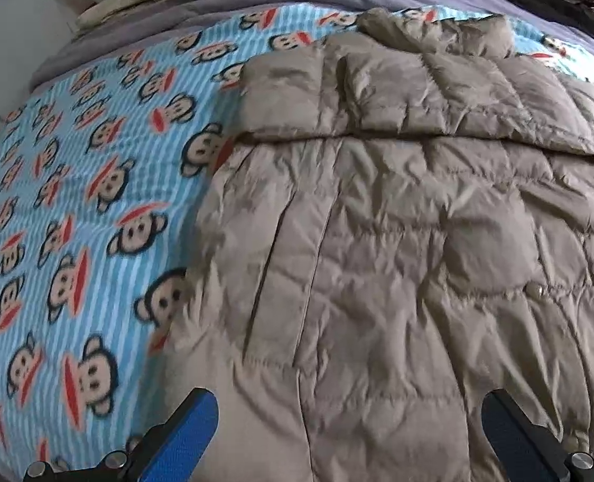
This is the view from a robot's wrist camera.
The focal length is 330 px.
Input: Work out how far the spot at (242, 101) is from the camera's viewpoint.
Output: 33.7 cm.
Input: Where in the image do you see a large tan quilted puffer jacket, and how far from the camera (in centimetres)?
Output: (424, 255), 23.3 cm
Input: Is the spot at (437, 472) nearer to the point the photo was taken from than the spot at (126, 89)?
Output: Yep.
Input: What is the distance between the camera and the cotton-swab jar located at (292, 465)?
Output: I can't spot any cotton-swab jar.
